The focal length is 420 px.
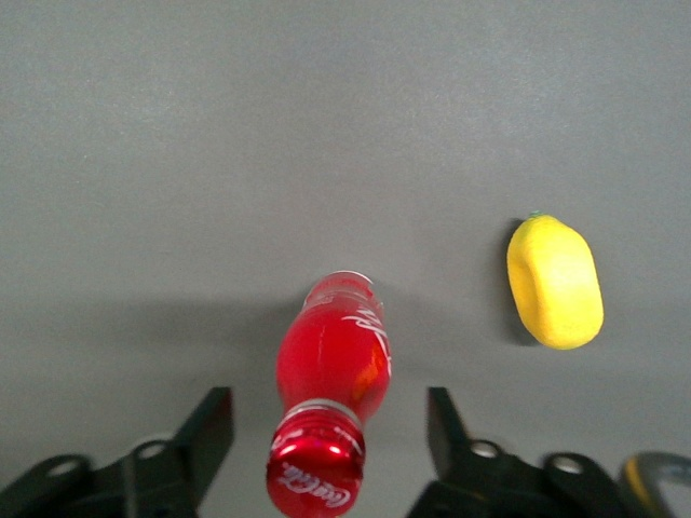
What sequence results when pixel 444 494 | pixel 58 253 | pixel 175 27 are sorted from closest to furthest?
pixel 444 494 → pixel 175 27 → pixel 58 253

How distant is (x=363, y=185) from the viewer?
27.8 cm

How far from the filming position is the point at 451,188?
10.94 inches

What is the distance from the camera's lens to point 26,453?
306 millimetres

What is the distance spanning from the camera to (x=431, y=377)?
0.973 ft

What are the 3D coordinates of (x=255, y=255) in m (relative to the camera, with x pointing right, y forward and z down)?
(-0.065, 0.285, -0.003)

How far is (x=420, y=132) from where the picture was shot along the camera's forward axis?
273 millimetres

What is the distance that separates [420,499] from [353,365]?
76mm

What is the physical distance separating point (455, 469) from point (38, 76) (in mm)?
331

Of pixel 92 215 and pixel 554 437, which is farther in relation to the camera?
pixel 554 437

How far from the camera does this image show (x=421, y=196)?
0.915 ft

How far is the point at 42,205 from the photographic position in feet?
0.92

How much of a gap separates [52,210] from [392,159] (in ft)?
0.77

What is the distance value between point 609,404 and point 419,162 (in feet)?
0.73

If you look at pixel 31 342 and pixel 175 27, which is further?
pixel 31 342

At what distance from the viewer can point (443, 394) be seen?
132 mm

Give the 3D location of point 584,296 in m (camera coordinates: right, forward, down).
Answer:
(0.137, 0.242, 0.021)
